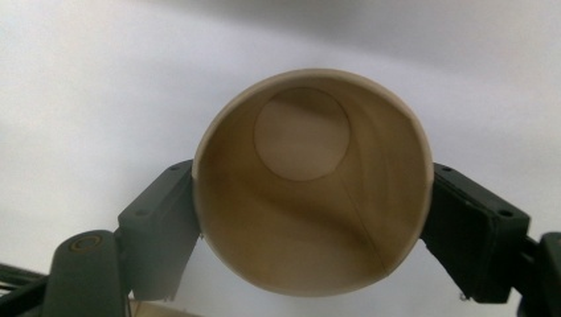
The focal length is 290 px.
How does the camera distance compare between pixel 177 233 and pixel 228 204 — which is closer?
pixel 177 233

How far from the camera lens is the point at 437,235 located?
0.082m

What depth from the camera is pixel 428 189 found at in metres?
0.073

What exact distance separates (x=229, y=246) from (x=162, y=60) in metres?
0.124

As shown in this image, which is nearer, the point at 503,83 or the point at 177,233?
the point at 177,233

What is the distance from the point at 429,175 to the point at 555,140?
15.2 cm

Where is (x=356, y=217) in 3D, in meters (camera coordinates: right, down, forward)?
(0.027, 0.021, 0.102)

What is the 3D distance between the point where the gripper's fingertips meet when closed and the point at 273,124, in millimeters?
48

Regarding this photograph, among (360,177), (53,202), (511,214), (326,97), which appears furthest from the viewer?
(53,202)

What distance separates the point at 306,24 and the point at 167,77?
83 mm

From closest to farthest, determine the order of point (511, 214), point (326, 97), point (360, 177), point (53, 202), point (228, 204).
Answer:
point (511, 214) < point (228, 204) < point (360, 177) < point (326, 97) < point (53, 202)

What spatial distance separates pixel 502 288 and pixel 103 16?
0.203m

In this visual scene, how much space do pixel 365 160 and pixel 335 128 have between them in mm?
38

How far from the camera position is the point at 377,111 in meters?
0.086

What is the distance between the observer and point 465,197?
7.1 cm

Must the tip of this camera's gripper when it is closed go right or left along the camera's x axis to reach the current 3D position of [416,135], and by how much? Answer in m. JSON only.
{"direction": "right", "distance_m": 0.025}

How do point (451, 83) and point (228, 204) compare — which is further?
point (451, 83)

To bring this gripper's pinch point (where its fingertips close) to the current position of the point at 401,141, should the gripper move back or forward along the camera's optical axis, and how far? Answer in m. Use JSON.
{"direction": "back", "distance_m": 0.031}

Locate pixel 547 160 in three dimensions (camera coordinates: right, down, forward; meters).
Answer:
(0.156, 0.001, 0.167)

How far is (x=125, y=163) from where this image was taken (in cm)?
18.0

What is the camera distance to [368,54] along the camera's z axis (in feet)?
0.510

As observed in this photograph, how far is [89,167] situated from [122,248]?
0.480 feet

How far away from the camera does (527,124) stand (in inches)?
6.38

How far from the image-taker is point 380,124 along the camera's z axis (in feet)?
0.302

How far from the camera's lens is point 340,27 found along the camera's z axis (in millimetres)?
152

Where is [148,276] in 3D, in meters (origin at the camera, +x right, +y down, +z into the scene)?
(-0.030, 0.027, 0.065)

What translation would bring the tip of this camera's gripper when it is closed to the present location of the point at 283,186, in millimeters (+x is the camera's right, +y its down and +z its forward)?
(-7, 9, 39)
